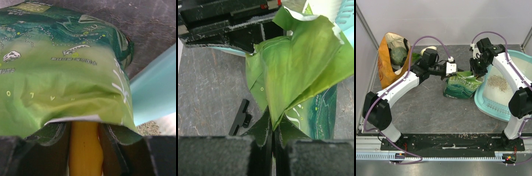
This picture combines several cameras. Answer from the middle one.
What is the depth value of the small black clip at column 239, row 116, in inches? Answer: approx. 16.2 in
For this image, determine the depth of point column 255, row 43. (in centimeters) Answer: approx. 17.8 cm
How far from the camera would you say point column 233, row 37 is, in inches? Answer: approx. 6.5 in
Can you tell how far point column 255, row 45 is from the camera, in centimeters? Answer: approx. 17.9 cm
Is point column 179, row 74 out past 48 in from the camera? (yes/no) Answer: no
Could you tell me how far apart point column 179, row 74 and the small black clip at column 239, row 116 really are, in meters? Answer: approx. 0.320 m
